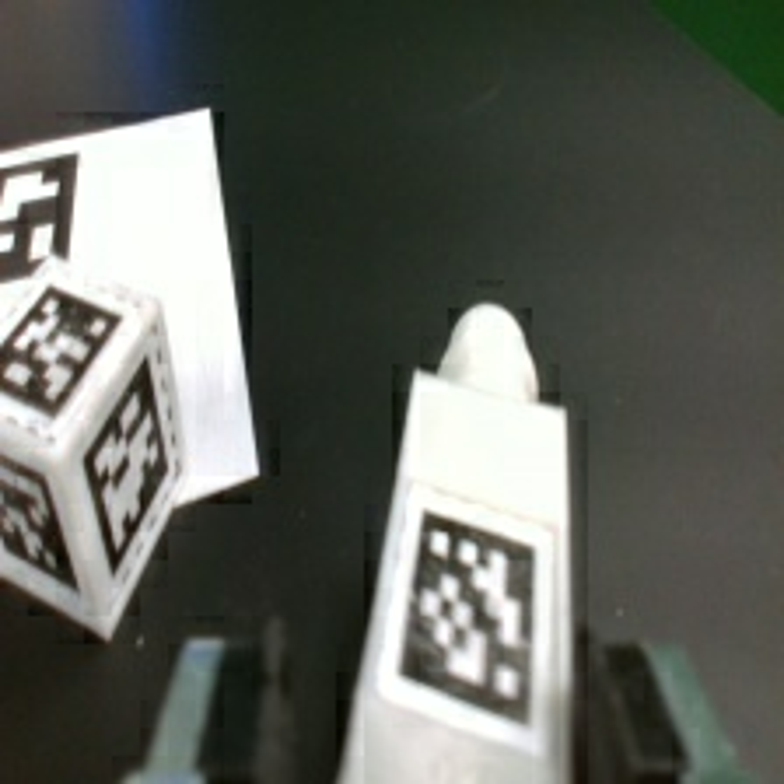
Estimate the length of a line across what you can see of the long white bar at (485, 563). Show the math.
Actual size ≈ 3.1 cm
Opposite edges: (383, 563), (568, 563)
Size in pixels = 568 − 383 = 185 px
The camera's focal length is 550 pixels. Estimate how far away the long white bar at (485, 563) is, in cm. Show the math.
Distance from the camera = focal length × actual size / size in pixels = 550 × 3.1 / 185 = 9.2 cm
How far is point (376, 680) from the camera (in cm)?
8.3
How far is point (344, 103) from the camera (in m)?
0.245
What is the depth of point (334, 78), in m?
0.257
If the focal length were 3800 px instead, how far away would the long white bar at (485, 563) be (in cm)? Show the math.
Distance from the camera = focal length × actual size / size in pixels = 3800 × 3.1 / 185 = 63.7 cm
